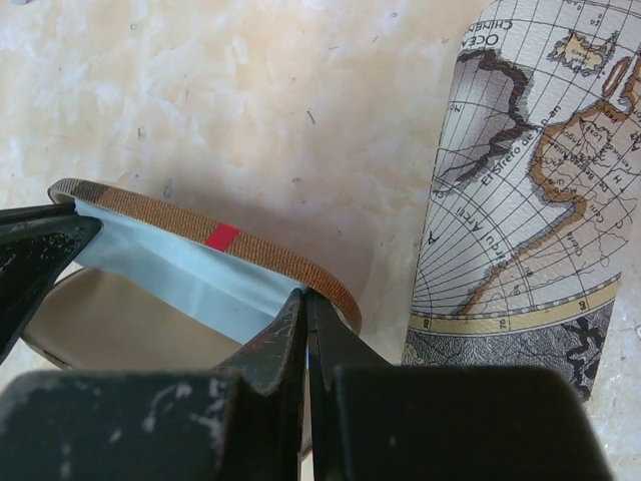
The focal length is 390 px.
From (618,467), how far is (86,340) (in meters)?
0.228

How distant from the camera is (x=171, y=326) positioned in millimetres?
196

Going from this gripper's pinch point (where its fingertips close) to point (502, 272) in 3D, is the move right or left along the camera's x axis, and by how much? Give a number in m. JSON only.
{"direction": "right", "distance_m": 0.060}

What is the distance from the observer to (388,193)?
0.564 feet

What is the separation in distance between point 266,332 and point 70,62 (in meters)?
0.244

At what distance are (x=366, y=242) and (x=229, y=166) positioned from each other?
81mm

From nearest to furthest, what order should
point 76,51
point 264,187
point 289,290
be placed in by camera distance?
1. point 289,290
2. point 264,187
3. point 76,51

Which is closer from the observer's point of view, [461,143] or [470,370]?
[470,370]

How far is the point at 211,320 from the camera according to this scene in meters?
0.184

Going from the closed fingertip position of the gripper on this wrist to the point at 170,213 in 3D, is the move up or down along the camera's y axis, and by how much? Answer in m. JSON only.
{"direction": "up", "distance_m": 0.032}

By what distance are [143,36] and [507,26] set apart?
194mm

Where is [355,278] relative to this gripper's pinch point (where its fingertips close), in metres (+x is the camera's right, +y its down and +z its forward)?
(0.019, -0.005, 0.029)

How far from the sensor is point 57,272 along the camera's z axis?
6.84 inches

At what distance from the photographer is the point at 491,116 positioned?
0.398ft

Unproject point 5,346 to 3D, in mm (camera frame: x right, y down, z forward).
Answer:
(-132, 43, 163)

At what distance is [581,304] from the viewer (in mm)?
117

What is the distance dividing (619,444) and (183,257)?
188 millimetres

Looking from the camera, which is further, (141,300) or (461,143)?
(141,300)

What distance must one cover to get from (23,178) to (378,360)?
28.6 cm

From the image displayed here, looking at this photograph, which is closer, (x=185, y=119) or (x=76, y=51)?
(x=185, y=119)

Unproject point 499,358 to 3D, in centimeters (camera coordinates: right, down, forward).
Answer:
(5.6, 3.6, 12.2)

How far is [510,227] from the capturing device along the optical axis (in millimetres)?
119

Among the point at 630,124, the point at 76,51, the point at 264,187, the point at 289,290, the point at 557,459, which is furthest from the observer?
the point at 76,51

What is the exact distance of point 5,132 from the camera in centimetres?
26.8

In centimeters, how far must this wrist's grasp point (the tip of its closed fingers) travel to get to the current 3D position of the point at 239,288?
3.6

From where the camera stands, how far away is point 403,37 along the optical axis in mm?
168

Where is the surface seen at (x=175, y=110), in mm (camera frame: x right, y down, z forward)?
(-79, -73, 214)
